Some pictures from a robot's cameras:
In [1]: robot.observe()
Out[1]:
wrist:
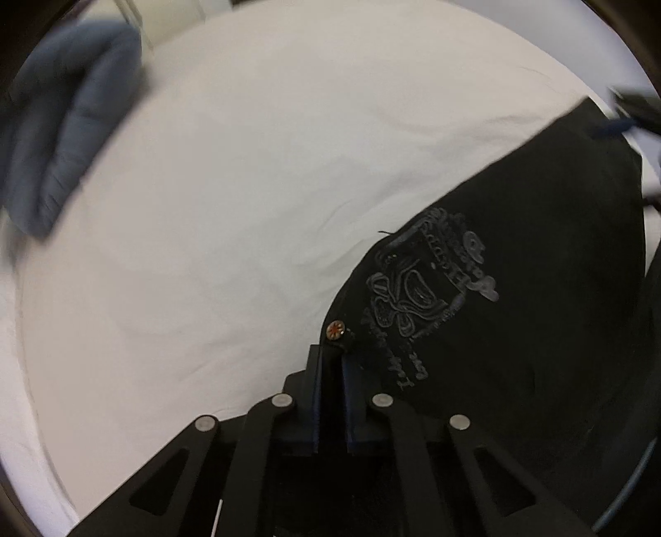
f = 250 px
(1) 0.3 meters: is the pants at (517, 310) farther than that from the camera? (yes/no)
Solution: no
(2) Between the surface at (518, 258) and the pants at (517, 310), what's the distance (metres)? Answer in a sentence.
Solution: The Euclidean distance from the surface at (518, 258) to the pants at (517, 310) measures 0.038 meters.
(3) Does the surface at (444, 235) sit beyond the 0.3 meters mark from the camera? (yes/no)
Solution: no
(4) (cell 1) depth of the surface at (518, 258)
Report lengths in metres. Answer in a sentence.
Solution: Seen from the camera, the surface at (518, 258) lies at a depth of 0.148 meters.
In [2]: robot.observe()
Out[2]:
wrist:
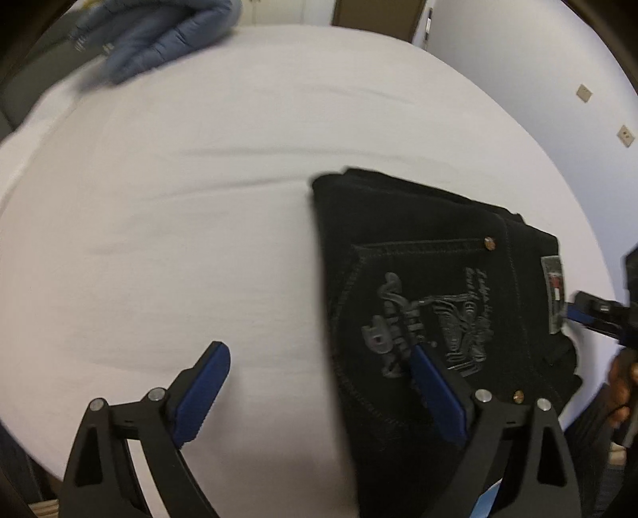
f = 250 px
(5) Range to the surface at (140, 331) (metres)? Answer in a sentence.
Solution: The distance between the lens and the surface at (140, 331) is 0.129 meters.
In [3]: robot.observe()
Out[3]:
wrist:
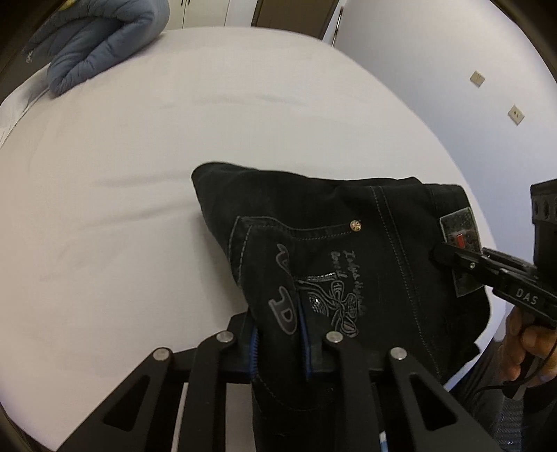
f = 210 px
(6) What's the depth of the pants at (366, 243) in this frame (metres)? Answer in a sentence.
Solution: In this image, the depth of the pants at (366, 243) is roughly 0.173 meters.
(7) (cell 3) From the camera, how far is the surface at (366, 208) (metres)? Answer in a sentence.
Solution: The surface at (366, 208) sits 0.184 meters from the camera.
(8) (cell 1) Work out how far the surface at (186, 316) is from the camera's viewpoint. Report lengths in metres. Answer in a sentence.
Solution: The camera sees the surface at (186, 316) at a depth of 0.173 meters.
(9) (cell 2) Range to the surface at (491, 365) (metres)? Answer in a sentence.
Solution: Measured from the camera, the surface at (491, 365) is 0.132 meters away.
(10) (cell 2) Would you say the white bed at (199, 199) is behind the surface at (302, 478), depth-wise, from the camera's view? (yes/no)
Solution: yes
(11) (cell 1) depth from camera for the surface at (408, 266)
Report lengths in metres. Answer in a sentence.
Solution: The distance between the lens and the surface at (408, 266) is 0.154 meters.
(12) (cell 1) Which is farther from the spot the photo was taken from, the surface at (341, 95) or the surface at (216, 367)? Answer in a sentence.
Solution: Measured from the camera, the farther of the surface at (341, 95) and the surface at (216, 367) is the surface at (341, 95).
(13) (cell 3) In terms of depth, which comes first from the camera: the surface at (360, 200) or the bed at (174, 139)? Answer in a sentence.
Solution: Between the surface at (360, 200) and the bed at (174, 139), the one closer to the camera is the surface at (360, 200).
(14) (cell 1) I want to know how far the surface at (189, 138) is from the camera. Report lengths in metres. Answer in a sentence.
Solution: Seen from the camera, the surface at (189, 138) lies at a depth of 0.224 meters.
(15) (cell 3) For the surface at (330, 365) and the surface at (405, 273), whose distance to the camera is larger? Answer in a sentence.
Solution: Between the surface at (330, 365) and the surface at (405, 273), the greater distance from the camera belongs to the surface at (405, 273).
